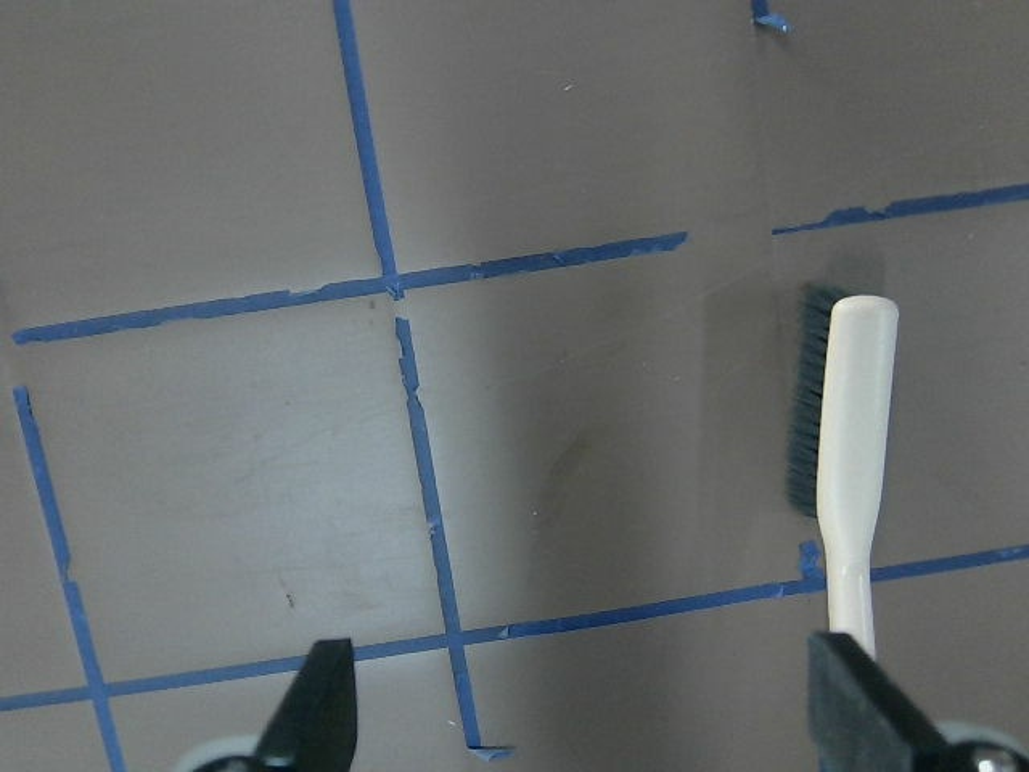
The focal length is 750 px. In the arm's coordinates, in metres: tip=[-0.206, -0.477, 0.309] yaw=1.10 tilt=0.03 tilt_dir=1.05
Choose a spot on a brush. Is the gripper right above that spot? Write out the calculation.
Brush: at (844, 385)
Where the gripper would land: (525, 421)
Offset right in the picture ≈ 0.180 m
Offset up in the picture ≈ 0.025 m
Picture right, in the arm's axes = (cos(yaw), sin(yaw)) = (cos(1.10), sin(1.10)) = (0.454, 0.891)
Picture up, in the arm's axes = (-sin(yaw), cos(yaw)) = (-0.891, 0.454)
Move = offset right * picture right + offset up * picture up = 0.180 * (0.454, 0.891) + 0.025 * (-0.891, 0.454) = (0.059, 0.172) m
New position = tip + move = (-0.206, -0.477) + (0.059, 0.172) = (-0.147, -0.305) m
Distance to move = sqrt(0.059^2 + 0.172^2) = 0.182 m
Lined up (within 0.02 m)? 0.182 >= 0.02, so no
